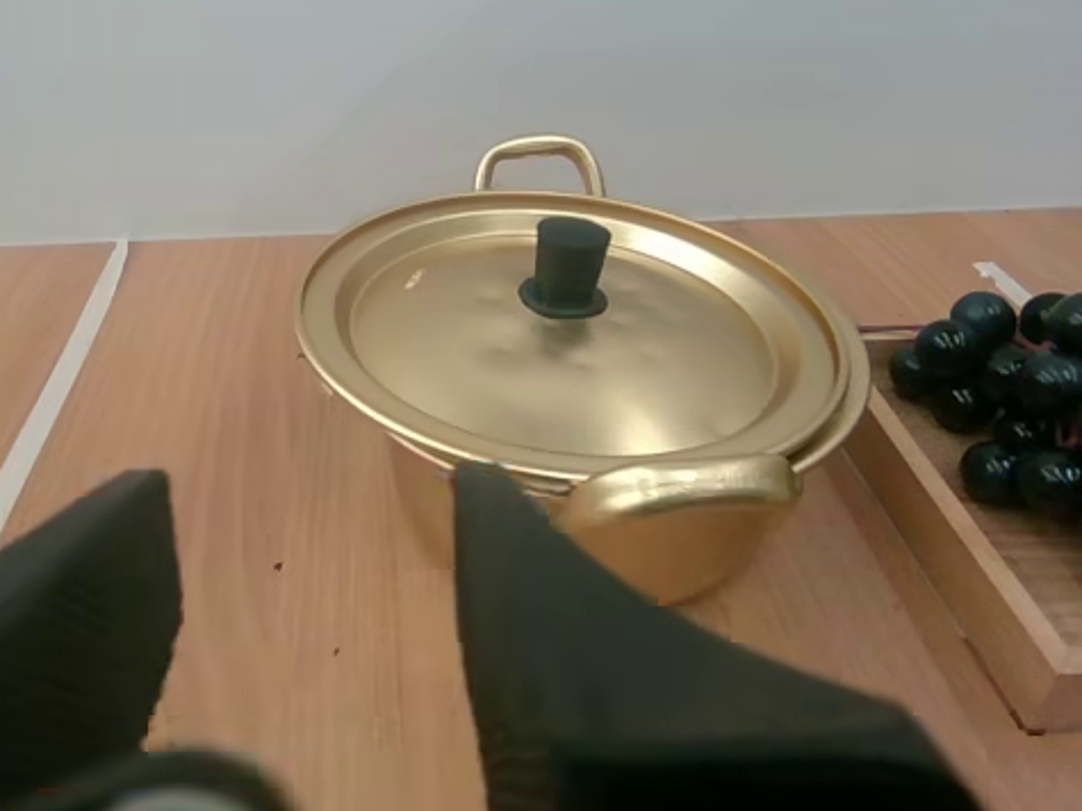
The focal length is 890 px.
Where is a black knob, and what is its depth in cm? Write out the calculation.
Location: (566, 260)
Edge pixels: (562, 320), (566, 217)
Apparent size = √((566 − 562)² + (320 − 217)²) = 103 px
Actual size ≈ 3.2 cm
Depth = focal length × actual size / apparent size = 890 × 3.2 / 103 = 27.7 cm
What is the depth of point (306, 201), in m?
0.487
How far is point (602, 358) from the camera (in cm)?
25.9
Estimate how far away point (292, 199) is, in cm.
48.6
